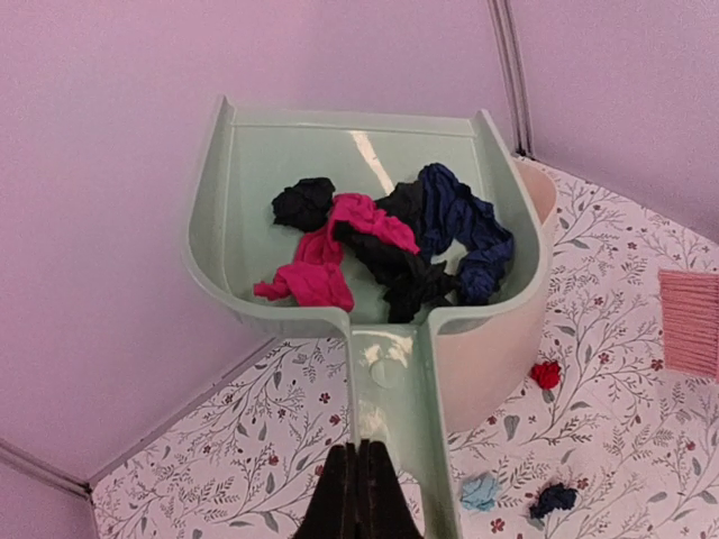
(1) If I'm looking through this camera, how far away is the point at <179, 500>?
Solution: approx. 47.0 cm
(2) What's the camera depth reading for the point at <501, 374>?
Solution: approx. 34.1 cm
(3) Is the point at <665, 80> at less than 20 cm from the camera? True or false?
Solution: false
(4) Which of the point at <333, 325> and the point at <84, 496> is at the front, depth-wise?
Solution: the point at <333, 325>
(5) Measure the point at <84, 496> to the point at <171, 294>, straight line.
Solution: approx. 49.8 cm
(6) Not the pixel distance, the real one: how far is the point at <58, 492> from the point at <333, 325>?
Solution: approx. 80.4 cm
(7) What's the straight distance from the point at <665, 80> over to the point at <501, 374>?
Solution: approx. 51.3 cm
